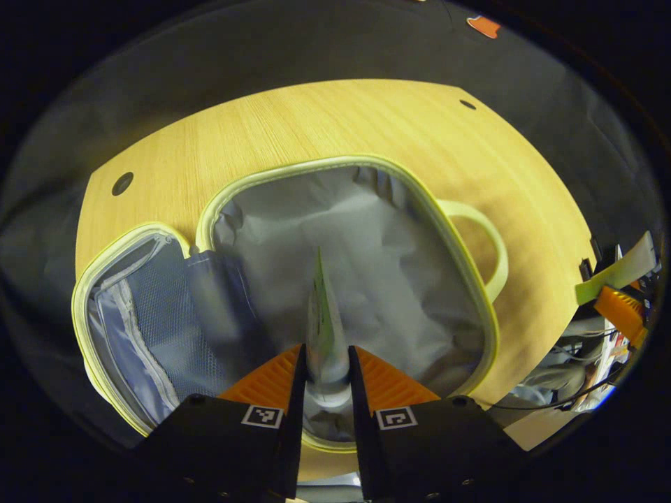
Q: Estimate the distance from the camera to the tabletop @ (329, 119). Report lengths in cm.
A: 33.1
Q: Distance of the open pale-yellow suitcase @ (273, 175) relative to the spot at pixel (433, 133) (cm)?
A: 34.7
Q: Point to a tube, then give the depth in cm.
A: (323, 328), 11.7 centimetres
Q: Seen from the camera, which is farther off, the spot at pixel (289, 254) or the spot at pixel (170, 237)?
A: spot at pixel (289, 254)
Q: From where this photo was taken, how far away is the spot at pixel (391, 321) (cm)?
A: 22.5
